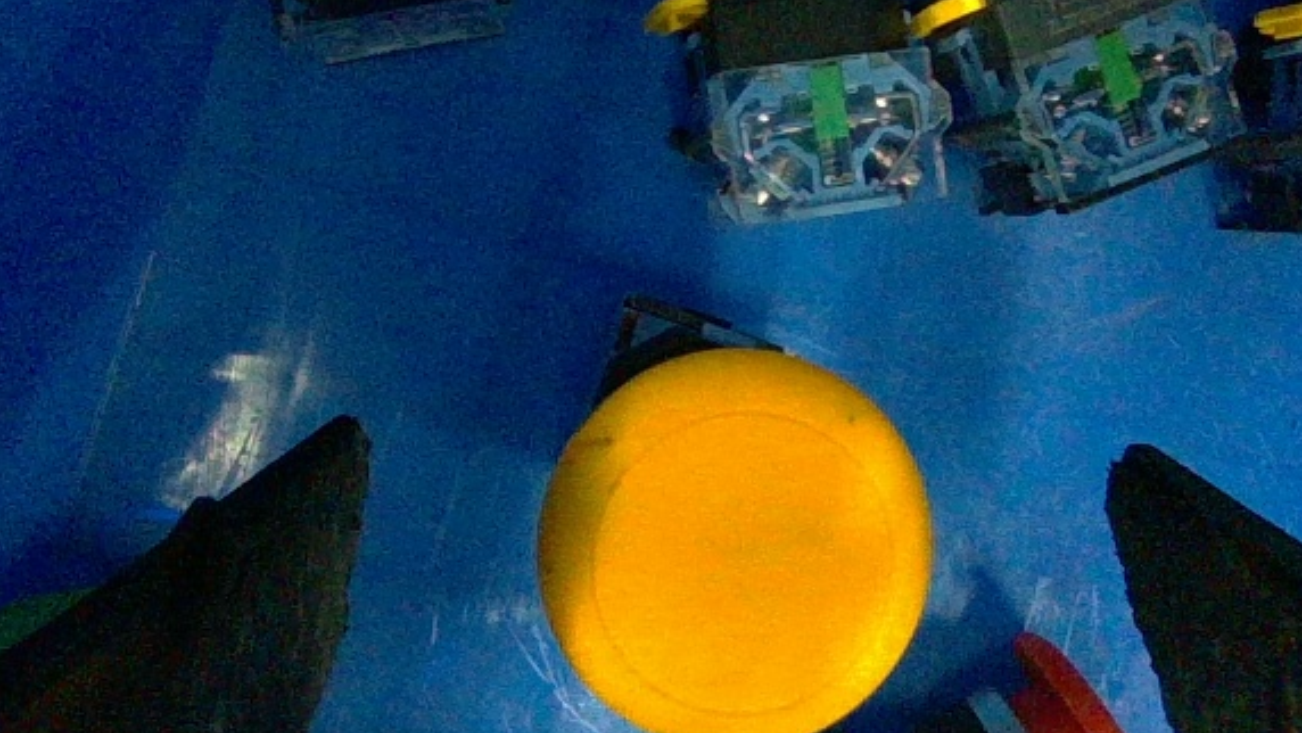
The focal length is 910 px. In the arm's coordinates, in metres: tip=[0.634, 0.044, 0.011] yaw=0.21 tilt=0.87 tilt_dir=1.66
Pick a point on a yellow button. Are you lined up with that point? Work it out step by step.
Yellow button: pixel (736, 549)
Where the gripper would land, going straight down: (726, 447)
Offset right in the picture ≈ -0.003 m
Offset up in the picture ≈ -0.012 m
Picture right, in the arm's axes = (cos(yaw), sin(yaw)) = (cos(0.21), sin(0.21)) = (0.978, 0.208)
Picture up, in the arm's axes = (-sin(yaw), cos(yaw)) = (-0.208, 0.978)
Move = offset right × picture right + offset up × picture up = -0.003 × (0.978, 0.208) + (-0.012) × (-0.208, 0.978) = (0.000, -0.012) m
New position = tip + move = (0.634, 0.044) + (0.000, -0.012) = (0.634, 0.032) m
Length of the move = √(0.000² + (-0.012)²) = 0.012 m
Lined up (within 0.02 m)? 0.012 < 0.02, so yes
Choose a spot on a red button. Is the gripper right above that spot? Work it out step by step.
Red button: pixel (1036, 727)
Where the gripper would land, going straight down: (726, 447)
Offset right in the picture ≈ 0.061 m
Offset up in the picture ≈ -0.035 m
Picture right, in the arm's axes = (cos(yaw), sin(yaw)) = (cos(0.21), sin(0.21)) = (0.978, 0.208)
Picture up, in the arm's axes = (-sin(yaw), cos(yaw)) = (-0.208, 0.978)
Move = offset right × picture right + offset up × picture up = 0.061 × (0.978, 0.208) + (-0.035) × (-0.208, 0.978) = (0.067, -0.022) m
New position = tip + move = (0.634, 0.044) + (0.067, -0.022) = (0.701, 0.022) m
Length of the move = √(0.067² + (-0.022)²) = 0.071 m
Lined up (within 0.02 m)? 0.071 ≥ 0.02, so no
